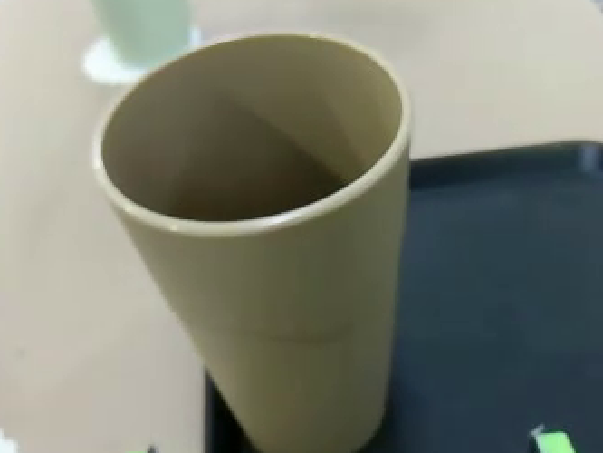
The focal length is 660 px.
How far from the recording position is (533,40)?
463 mm

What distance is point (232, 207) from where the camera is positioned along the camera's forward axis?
0.24m

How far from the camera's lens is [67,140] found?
1.478 feet

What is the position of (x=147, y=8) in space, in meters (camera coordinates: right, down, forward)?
(-0.111, -0.159, 0.456)

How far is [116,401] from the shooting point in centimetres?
30.1

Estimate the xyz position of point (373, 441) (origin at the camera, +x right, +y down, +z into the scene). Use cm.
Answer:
(3.1, 9.1, 27.1)

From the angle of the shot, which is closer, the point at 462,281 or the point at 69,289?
the point at 462,281

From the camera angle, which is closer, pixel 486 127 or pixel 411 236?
pixel 411 236

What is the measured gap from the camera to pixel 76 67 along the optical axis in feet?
1.71

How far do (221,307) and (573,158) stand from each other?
0.27m

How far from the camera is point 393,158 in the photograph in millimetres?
156

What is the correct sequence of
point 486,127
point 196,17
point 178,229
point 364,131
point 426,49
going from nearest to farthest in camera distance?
point 178,229
point 364,131
point 486,127
point 426,49
point 196,17

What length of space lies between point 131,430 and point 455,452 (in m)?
0.15

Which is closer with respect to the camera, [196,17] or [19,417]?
[19,417]

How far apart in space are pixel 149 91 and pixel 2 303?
219mm

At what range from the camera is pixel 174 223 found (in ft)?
0.48

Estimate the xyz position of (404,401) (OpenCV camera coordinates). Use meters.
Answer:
(0.045, 0.076, 0.282)

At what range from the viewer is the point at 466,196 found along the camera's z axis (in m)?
0.36

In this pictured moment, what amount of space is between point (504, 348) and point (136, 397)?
174mm

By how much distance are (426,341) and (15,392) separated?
0.679ft

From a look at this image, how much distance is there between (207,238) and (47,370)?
21.5cm

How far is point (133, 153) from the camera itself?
0.19 meters

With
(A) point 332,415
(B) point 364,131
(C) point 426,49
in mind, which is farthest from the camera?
(C) point 426,49
